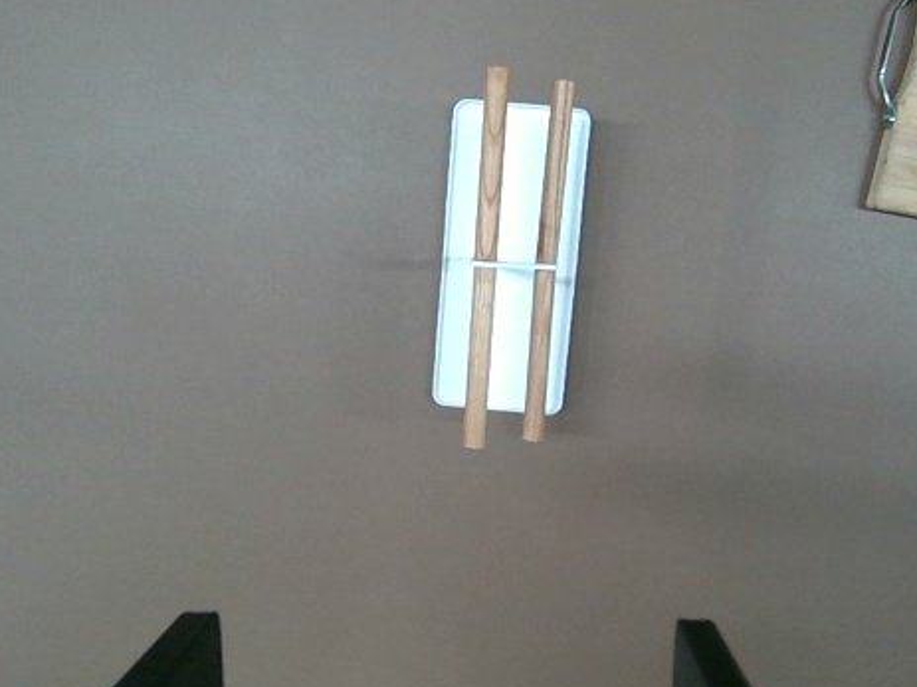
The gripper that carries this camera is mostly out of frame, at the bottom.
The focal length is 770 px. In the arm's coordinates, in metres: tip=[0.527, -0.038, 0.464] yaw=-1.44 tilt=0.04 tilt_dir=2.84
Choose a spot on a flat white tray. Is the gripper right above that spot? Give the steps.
Flat white tray: pixel (511, 256)
Going straight down, the gripper lands at: (494, 387)
Gap right in the picture ≈ 0.015 m
Gap up in the picture ≈ 0.095 m
Picture right, in the arm's axes = (cos(yaw), sin(yaw)) = (cos(-1.44), sin(-1.44)) = (0.130, -0.991)
Picture up, in the arm's axes = (-sin(yaw), cos(yaw)) = (0.991, 0.130)
Move = gap right * picture right + gap up * picture up = 0.015 * (0.130, -0.991) + 0.095 * (0.991, 0.130) = (0.096, -0.003) m
New position = tip + move = (0.527, -0.038) + (0.096, -0.003) = (0.623, -0.041) m
Distance to move = sqrt(0.096^2 + (-0.003)^2) = 0.096 m
Lined up (within 0.02 m)? 0.096 >= 0.02, so no
